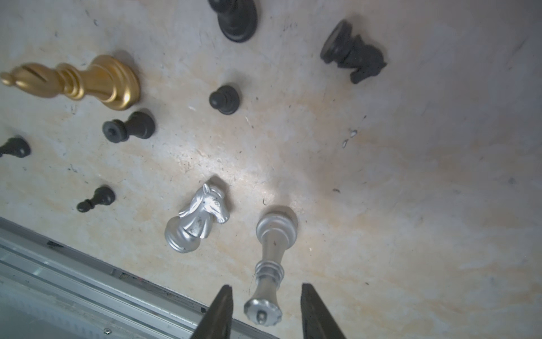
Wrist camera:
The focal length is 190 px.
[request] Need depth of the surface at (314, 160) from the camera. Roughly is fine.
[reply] Around 13 cm.
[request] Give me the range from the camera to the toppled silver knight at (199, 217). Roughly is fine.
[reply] It's roughly 14 cm from the lens.
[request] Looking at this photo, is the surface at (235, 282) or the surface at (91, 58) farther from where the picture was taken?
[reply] It would be the surface at (235, 282).
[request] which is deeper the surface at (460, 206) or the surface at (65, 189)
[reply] I think the surface at (65, 189).
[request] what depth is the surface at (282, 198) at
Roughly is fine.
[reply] Estimated at 14 cm.
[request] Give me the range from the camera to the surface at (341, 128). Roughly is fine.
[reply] Roughly 11 cm.
